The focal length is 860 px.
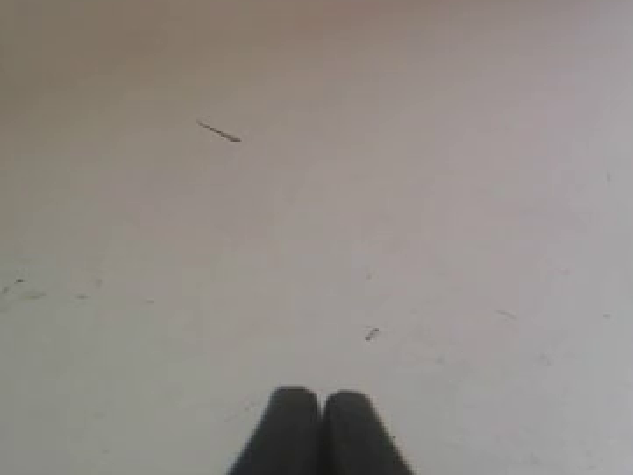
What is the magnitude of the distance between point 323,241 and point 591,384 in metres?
0.15

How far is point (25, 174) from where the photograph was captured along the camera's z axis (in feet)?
1.63

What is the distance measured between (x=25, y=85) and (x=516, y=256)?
360 millimetres

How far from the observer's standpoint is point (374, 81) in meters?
0.57

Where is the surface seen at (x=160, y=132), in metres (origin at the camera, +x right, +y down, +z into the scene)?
(-0.095, -0.064, 0.527)

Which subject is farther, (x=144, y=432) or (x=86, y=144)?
(x=86, y=144)

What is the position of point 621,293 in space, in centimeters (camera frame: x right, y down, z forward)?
(13.6, 2.5, 38.8)

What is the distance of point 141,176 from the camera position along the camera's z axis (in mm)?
487

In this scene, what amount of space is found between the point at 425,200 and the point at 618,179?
0.10 meters

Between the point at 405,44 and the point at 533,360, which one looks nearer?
the point at 533,360

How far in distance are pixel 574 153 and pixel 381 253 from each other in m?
0.14

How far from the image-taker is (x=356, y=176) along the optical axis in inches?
18.72

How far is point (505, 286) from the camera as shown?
39.4cm

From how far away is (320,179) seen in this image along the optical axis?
1.556ft

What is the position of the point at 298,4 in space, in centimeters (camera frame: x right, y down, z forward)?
(-1.4, -18.4, 68.0)

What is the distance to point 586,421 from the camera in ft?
1.08

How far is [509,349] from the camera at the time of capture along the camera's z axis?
0.36 m

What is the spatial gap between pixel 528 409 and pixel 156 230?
0.21 m

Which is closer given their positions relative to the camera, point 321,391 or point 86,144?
point 321,391

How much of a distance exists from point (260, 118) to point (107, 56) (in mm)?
154

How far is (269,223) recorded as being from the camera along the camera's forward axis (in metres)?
0.44
